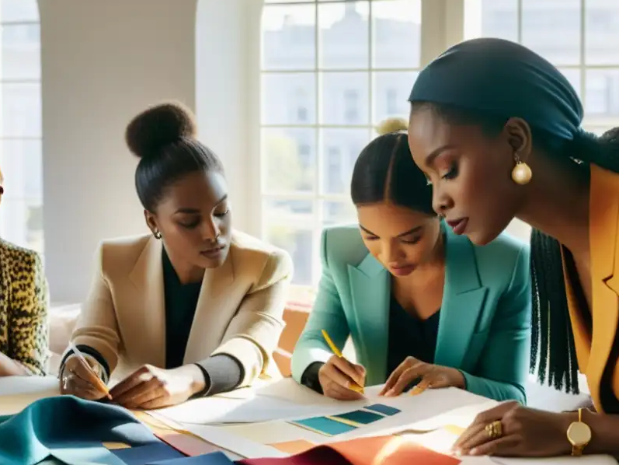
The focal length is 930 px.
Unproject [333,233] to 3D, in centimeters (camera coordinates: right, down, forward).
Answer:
(6, 0, 236)

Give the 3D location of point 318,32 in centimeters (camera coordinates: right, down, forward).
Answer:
(4, -86, 397)

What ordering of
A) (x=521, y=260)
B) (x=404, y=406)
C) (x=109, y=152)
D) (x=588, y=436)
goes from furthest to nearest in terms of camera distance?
(x=109, y=152), (x=521, y=260), (x=404, y=406), (x=588, y=436)

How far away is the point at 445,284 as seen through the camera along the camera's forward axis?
2.14 metres

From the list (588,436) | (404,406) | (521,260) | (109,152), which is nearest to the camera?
(588,436)

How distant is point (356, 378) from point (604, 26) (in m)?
2.18

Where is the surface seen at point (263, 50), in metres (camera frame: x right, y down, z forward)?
(-0.20, -0.80, 4.11)

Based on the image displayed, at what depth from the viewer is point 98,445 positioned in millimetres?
1515

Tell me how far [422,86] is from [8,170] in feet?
12.4

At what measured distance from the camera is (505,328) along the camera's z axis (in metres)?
2.15

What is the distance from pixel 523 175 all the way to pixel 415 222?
1.86 feet

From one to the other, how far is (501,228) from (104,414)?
75 centimetres

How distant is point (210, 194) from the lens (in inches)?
87.0

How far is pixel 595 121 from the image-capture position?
11.5 ft

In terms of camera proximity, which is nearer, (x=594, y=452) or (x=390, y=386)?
(x=594, y=452)

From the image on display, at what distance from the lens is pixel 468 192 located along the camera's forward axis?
147 centimetres

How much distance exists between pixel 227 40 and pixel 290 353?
1.54 metres

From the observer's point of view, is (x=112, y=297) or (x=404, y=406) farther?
(x=112, y=297)

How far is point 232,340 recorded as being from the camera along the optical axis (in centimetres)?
219

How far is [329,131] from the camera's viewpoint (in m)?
3.99

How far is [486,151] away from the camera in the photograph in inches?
57.4

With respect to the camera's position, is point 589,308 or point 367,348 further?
point 367,348

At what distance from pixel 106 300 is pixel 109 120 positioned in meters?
1.80
